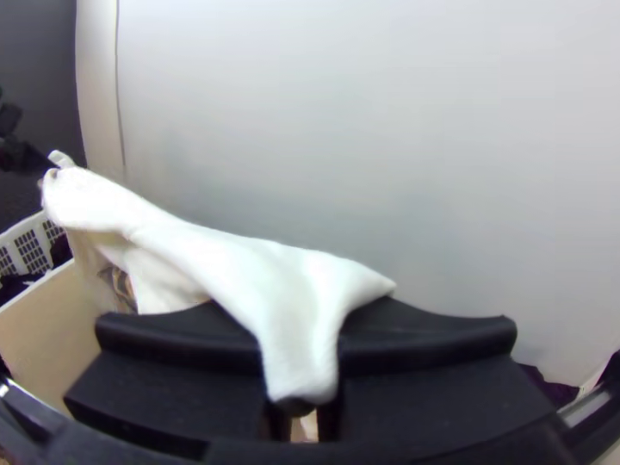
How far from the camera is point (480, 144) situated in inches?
17.40

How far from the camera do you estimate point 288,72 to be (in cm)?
54.7

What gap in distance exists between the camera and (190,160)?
0.818m

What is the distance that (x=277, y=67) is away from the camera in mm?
551

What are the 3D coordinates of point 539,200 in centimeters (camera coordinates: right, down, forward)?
(42.7, -4.5, 42.7)

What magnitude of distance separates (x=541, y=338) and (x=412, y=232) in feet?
1.549

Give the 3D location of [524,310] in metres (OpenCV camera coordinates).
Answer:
(0.497, 0.199, 0.540)

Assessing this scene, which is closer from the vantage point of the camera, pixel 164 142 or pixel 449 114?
pixel 449 114

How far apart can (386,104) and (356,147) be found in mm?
107

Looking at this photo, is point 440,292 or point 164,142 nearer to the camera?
point 440,292

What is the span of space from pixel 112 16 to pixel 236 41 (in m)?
0.716

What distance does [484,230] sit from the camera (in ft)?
1.679

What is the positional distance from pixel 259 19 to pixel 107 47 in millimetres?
808

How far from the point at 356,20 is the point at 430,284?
22.65 inches

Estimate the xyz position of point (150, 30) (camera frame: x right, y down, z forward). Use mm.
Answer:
(-503, -609, 657)

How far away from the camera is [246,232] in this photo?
0.839m

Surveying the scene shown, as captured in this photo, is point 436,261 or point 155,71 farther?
point 155,71

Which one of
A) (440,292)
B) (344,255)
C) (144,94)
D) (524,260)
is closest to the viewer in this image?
(524,260)

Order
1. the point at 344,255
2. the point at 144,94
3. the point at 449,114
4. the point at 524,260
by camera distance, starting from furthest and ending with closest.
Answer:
the point at 144,94 > the point at 344,255 > the point at 524,260 > the point at 449,114

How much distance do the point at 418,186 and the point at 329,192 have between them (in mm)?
199

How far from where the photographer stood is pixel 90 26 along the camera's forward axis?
0.799 metres

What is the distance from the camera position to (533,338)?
558 mm

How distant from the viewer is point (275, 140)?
646 millimetres
